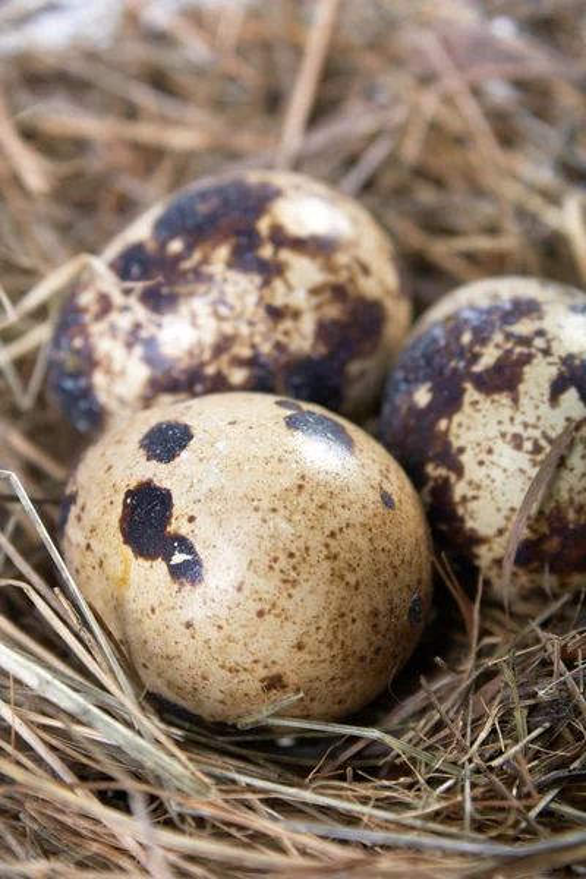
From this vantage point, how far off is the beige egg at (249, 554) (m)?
0.099 meters

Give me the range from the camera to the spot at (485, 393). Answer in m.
0.111 meters

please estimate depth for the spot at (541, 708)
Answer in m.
0.100 meters

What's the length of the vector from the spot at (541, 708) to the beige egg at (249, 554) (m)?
0.026 meters

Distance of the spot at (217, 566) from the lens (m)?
0.099 meters

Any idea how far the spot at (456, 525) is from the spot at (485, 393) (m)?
0.012 meters

